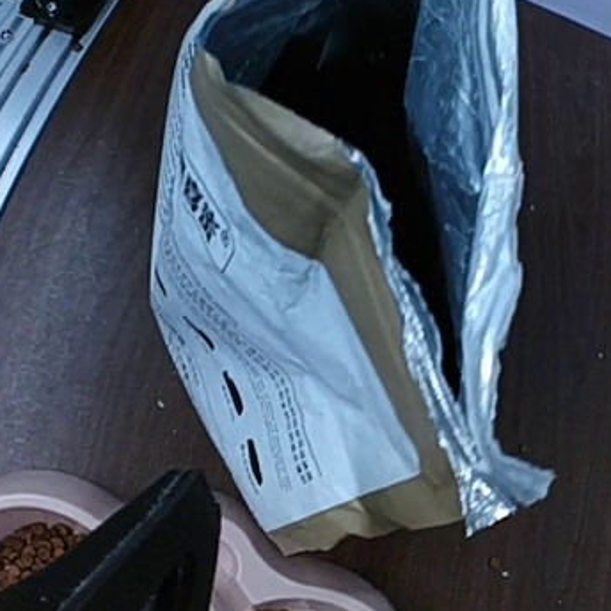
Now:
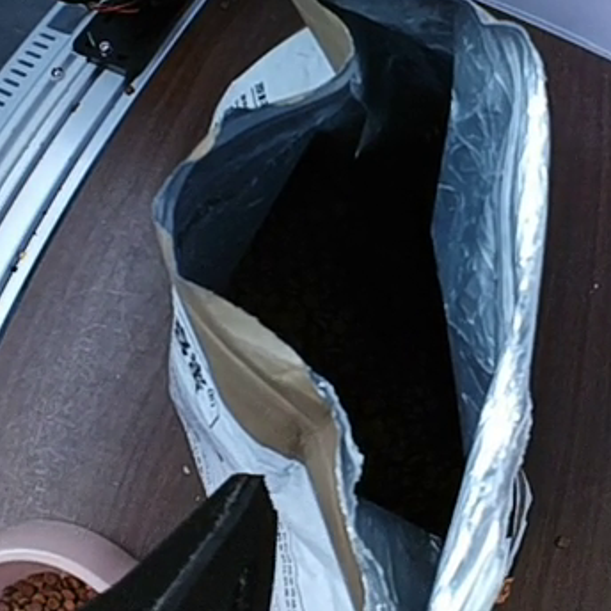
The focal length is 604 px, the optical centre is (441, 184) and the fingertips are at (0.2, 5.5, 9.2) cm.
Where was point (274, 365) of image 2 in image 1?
[310, 144]
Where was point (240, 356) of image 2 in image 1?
[278, 146]
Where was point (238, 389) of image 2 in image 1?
[271, 188]
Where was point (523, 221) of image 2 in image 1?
[500, 39]
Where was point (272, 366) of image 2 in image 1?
[309, 146]
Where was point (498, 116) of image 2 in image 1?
out of view
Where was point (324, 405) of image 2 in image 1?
[355, 171]
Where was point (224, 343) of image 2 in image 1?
[262, 141]
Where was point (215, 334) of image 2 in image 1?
[253, 135]
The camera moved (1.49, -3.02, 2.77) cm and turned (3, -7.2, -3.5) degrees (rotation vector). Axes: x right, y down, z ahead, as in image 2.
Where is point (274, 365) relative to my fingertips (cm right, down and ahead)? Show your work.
Match in image 1: (310, 144)
Lens distortion: noticeable, but triangulation still works here
With the camera's turn undone = (310, 144) rotated by (-3, 7.2, 3.5) degrees = (390, 171)
Shift in y = 171 − 365 = -194 px
Pixels from centre = 171 − 184 = -13 px
Depth = (focal length × move down − pixels from centre × move ahead) ÷ shift = (604 × (-3.02) − (-13) × 2.77) ÷ (-194) = (-1824.08 − (-36.01)) ÷ (-194) = -1788.07 ÷ (-194) = 9.2 cm
Right of the camera ≈ -2.7 cm
Down from the camera ≈ 2.9 cm
Offset = (right, down, depth) − fingertips = (-2.7, 2.9, 9.2) − (0.2, 5.5, 9.2) = (-2.9, -2.6, 0.0) cm
Between the fingers? no
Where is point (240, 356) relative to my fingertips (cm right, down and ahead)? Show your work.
Match in image 1: (278, 146)
Lens distortion: noticeable, but triangulation still works here
With the camera's turn undone = (278, 146) rotated by (-3, 7.2, 3.5) degrees = (359, 171)
Shift in y = 171 − 356 = -185 px
Pixels from centre = 171 − 184 = -13 px
Depth = (focal length × move down − pixels from centre × move ahead) ÷ shift = (604 × (-3.02) − (-13) × 2.77) ÷ (-185) = (-1824.08 − (-36.01)) ÷ (-185) = -1788.07 ÷ (-185) = 9.7 cm
Right of the camera ≈ -3.4 cm
Down from the camera ≈ 2.9 cm
Offset = (right, down, depth) − fingertips = (-3.4, 2.9, 9.7) − (0.2, 5.5, 9.2) = (-3.6, -2.6, 0.5) cm
Between the fingers? no
